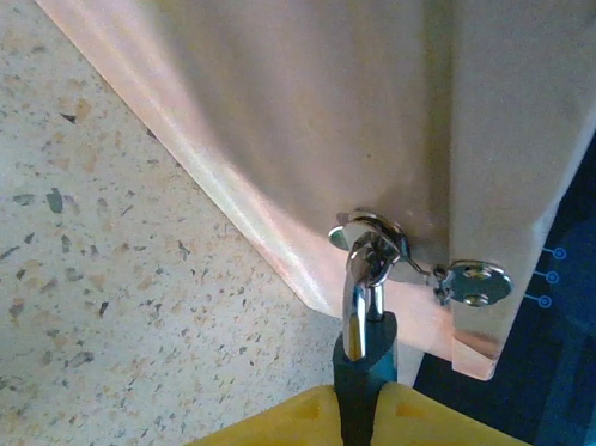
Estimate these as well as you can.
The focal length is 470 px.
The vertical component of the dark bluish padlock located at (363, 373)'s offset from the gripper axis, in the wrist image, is 14 millimeters up.
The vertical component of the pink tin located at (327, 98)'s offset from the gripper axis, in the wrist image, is 60 millimeters up.
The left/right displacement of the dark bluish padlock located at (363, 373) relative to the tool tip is 1 millimeter to the right.
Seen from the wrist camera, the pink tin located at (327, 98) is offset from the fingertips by 5 millimeters to the left.
